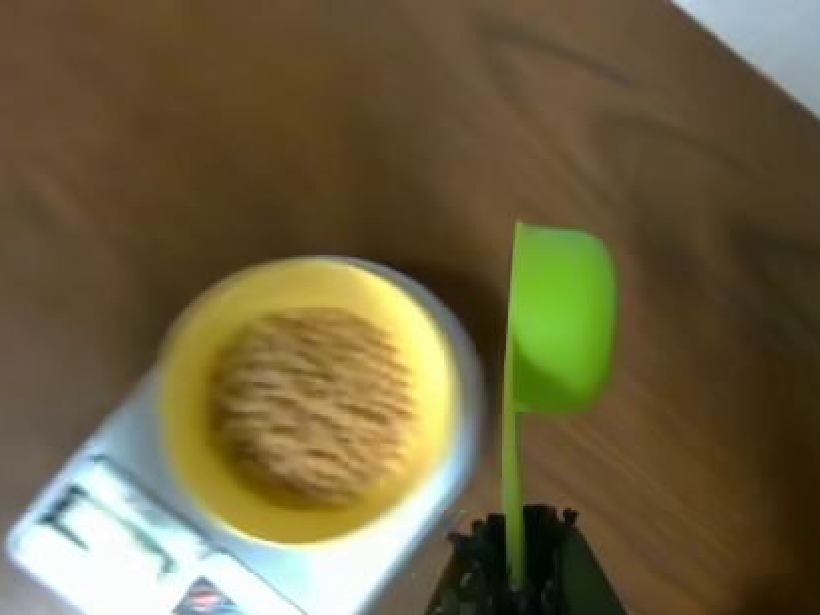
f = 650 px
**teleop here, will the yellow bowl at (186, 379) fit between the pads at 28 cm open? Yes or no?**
Yes.

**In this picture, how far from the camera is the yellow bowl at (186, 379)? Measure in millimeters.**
About 275 mm from the camera.

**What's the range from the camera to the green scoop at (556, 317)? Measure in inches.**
Close to 5.1 in.

